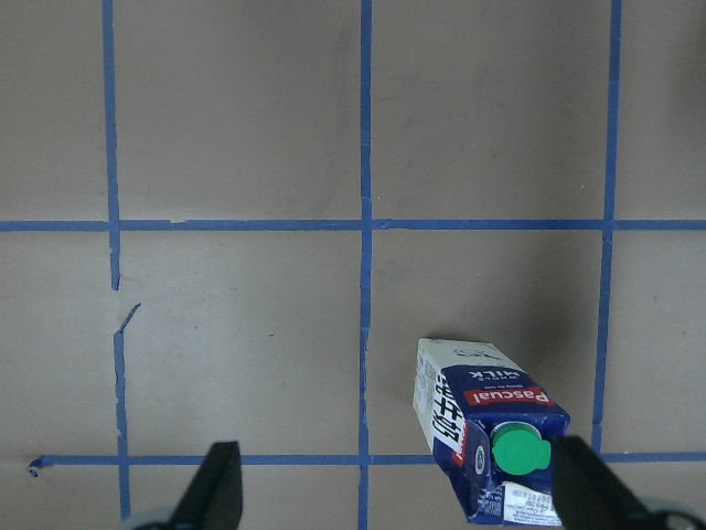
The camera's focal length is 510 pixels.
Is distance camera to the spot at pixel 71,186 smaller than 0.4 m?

No

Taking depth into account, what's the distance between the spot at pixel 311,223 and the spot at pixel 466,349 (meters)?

Measured in 3D, the distance from the spot at pixel 311,223 to the spot at pixel 466,349 is 0.187 m.

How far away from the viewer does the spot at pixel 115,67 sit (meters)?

The image puts the spot at pixel 115,67 at a depth of 0.482 m.

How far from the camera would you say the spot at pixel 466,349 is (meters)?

The camera sees the spot at pixel 466,349 at a depth of 0.457 m.

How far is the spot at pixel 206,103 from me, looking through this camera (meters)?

The distance between the lens and the spot at pixel 206,103 is 0.486 m.

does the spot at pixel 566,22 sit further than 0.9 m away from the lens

No

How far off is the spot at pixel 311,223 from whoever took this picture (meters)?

The spot at pixel 311,223 appears at a camera distance of 0.499 m.

